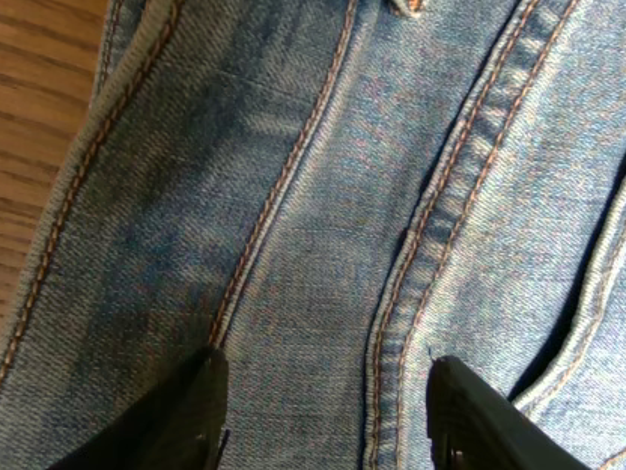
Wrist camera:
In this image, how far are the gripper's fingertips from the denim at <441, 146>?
approximately 55 mm
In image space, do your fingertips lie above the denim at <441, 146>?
no
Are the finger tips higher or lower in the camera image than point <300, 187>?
lower
